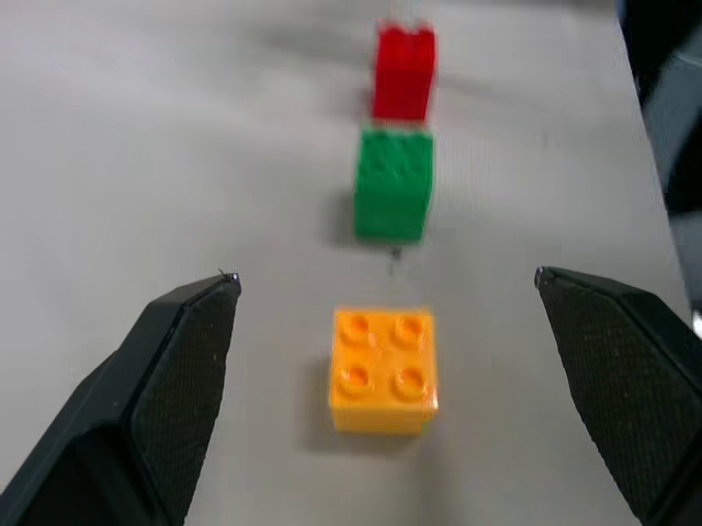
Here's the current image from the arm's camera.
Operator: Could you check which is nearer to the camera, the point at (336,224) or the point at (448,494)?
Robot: The point at (448,494)
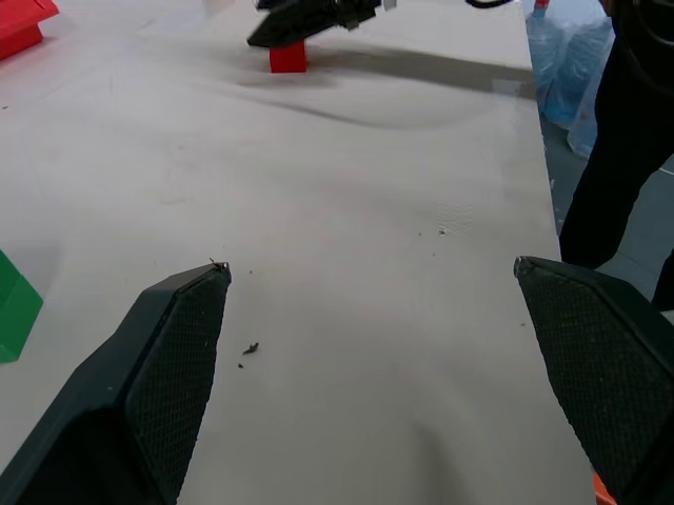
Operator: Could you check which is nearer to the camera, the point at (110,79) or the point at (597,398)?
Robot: The point at (597,398)
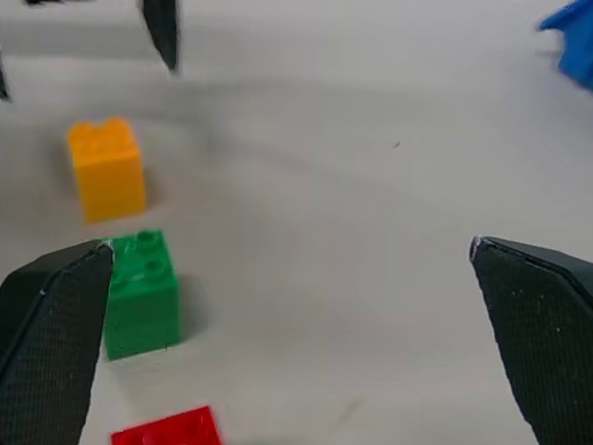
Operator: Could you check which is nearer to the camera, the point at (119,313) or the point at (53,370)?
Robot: The point at (53,370)
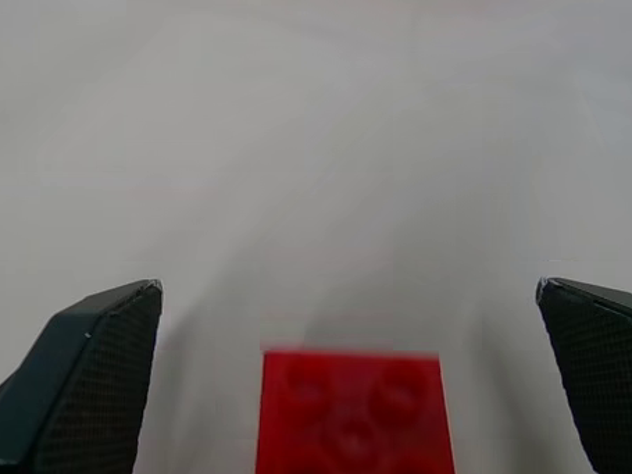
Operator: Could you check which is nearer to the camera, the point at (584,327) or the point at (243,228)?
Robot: The point at (584,327)
